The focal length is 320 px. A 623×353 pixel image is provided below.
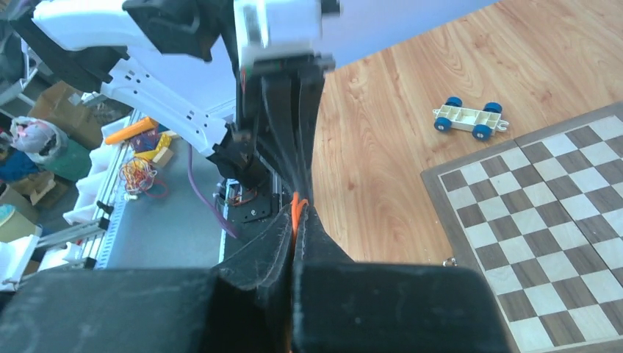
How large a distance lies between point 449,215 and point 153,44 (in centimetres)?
43.4

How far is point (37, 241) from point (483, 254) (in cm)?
111.9

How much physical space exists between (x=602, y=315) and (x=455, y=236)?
0.533 feet

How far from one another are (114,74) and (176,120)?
10.8cm

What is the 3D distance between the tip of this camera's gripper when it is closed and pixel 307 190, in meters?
0.13

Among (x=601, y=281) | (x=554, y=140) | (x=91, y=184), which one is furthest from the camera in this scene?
(x=91, y=184)

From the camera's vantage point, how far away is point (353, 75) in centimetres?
74.3

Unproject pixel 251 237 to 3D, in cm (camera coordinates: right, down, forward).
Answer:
(-10.9, 12.2, 60.7)

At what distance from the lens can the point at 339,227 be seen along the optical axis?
0.55 metres

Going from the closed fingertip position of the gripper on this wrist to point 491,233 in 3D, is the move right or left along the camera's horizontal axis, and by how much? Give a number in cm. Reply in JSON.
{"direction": "right", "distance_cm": 25.0}

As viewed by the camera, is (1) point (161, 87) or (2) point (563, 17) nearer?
(1) point (161, 87)

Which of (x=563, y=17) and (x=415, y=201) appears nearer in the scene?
(x=415, y=201)

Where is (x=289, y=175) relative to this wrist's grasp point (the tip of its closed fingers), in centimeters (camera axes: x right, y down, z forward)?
(-1.1, -1.7, 13.5)

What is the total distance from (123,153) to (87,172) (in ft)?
7.58

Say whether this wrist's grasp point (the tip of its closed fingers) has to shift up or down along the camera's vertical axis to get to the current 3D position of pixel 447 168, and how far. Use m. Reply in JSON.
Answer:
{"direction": "up", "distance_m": 0.027}

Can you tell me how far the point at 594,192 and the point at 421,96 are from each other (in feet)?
1.05

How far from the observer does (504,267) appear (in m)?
0.39

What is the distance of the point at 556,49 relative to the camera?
0.55 metres

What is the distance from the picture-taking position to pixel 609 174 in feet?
1.30

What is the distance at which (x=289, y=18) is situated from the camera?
190mm

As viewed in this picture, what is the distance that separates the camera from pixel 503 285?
15.03 inches

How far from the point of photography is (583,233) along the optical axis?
0.37m

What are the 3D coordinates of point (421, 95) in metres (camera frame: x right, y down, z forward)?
(0.224, -0.156, 0.624)

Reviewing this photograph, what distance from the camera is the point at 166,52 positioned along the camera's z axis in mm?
329

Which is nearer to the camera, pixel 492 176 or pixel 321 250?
pixel 321 250

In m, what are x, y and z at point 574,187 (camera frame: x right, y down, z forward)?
(0.344, 0.017, 0.404)

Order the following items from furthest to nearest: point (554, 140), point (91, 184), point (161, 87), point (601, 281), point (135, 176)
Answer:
1. point (91, 184)
2. point (135, 176)
3. point (161, 87)
4. point (554, 140)
5. point (601, 281)
